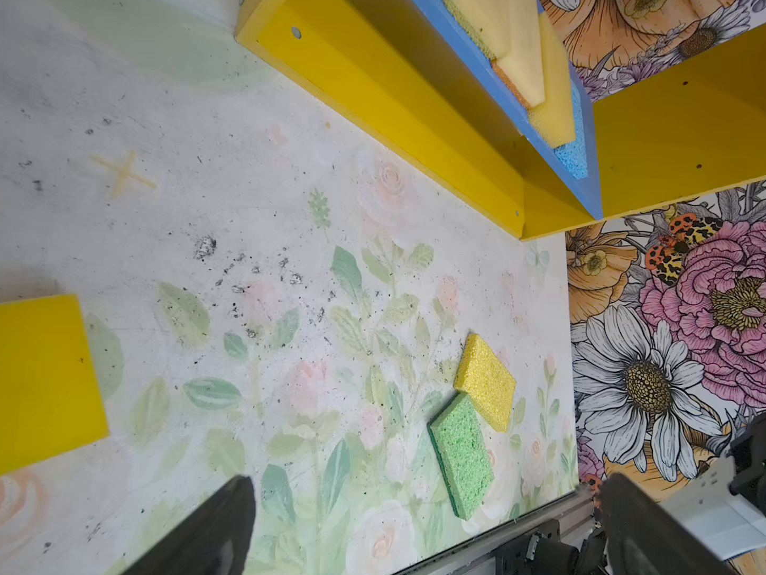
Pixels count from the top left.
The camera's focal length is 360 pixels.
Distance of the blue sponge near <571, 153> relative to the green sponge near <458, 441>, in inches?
Somewhere around 13.6 inches.
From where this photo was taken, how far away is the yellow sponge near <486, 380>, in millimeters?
That's 480 millimeters.
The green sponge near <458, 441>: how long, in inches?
It measures roughly 4.8 inches.
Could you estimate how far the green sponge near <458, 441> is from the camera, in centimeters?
About 41.2 centimeters.
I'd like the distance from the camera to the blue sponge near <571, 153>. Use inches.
The camera is 16.7 inches from the blue sponge near <571, 153>.
